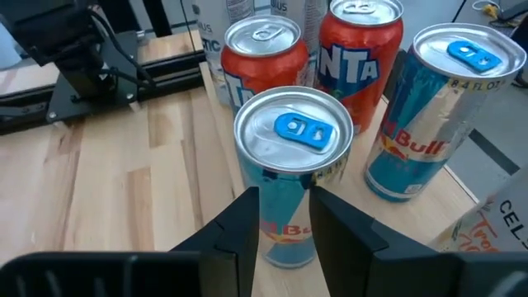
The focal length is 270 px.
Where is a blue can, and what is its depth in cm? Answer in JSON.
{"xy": [294, 132], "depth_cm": 11.4}
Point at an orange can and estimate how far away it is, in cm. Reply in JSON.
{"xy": [265, 53], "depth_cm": 17.3}
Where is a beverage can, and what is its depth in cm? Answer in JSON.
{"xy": [361, 27], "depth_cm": 19.1}
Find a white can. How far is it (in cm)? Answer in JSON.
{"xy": [219, 12], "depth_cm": 22.8}
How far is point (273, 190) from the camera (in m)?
0.11
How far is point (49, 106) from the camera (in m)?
0.40
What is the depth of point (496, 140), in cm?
135.3
